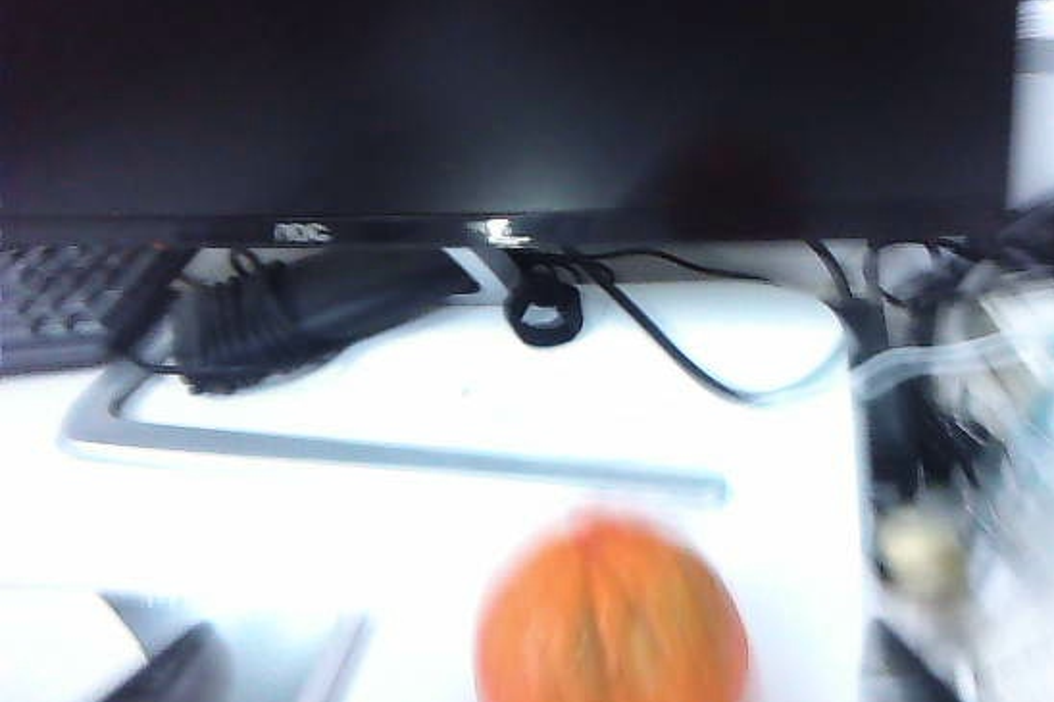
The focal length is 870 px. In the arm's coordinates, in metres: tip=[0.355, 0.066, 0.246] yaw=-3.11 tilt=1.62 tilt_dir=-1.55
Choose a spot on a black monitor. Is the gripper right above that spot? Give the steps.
Black monitor: at (437, 41)
Spot straight below the gripper: below the image
Error right in the image ≈ -0.061 m
Error up in the image ≈ 0.250 m
Image right, in the arm's axes = (cos(yaw), sin(yaw)) = (cos(-3.11), sin(-3.11)) = (-1.000, -0.032)
Image up, in the arm's axes = (-sin(yaw), cos(yaw)) = (0.032, -1.000)
Move = error right × image right + error up × image up = -0.061 × (-1.000, -0.032) + 0.250 × (0.032, -1.000) = (0.069, -0.248) m
Goal = tip + move = (0.355, 0.066) + (0.069, -0.248) = (0.424, -0.182) m
Distance to move = √(0.069² + (-0.248)²) = 0.257 m
Lined up (within 0.02 m)? 0.257 ≥ 0.02, so no
